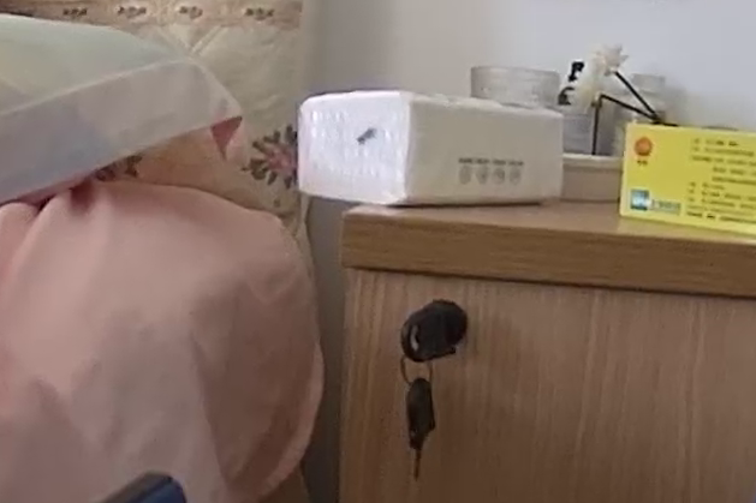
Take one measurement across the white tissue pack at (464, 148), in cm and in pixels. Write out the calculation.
Actual size ~ 15.7 cm
Edge pixels: (297, 148), (563, 148)
Size in the image = 563 - 297 = 266 px
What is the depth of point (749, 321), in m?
0.41
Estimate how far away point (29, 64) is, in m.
0.43
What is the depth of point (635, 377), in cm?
42.1
